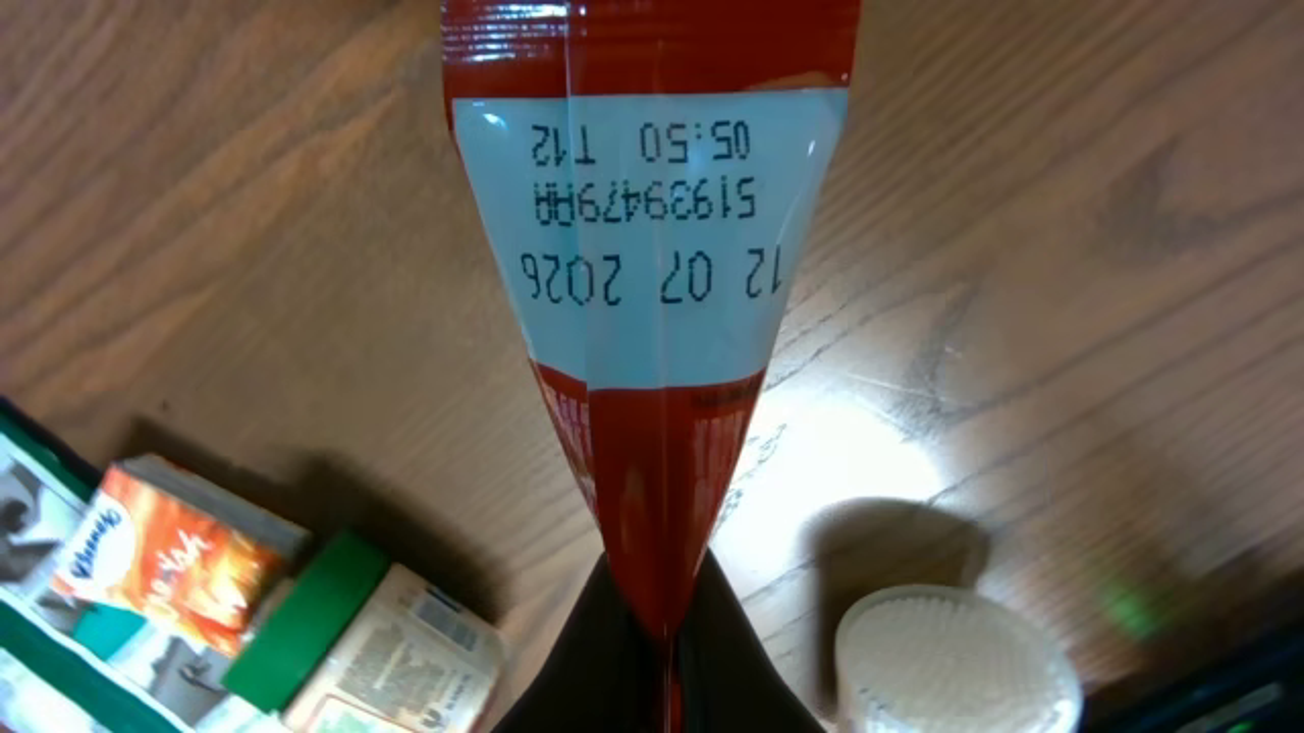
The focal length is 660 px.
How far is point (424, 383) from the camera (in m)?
0.258
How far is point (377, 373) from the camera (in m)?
0.258
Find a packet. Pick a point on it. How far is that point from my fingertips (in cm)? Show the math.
Where the fingertips would meet: pixel (644, 606), depth ≈ 9.5 cm
Packet: pixel (178, 550), depth ≈ 24.7 cm
Forward = object depth - fingertip depth = 24.7 - 9.5 = 15.2 cm
Right of the fingertips ≈ -17.6 cm
Down from the fingertips ≈ 3.6 cm
Straight-line distance = √(forward² + right² + down²) = √(15.2² + (-17.6)² + 3.6²) = 23.5 cm
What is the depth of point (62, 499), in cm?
26.9
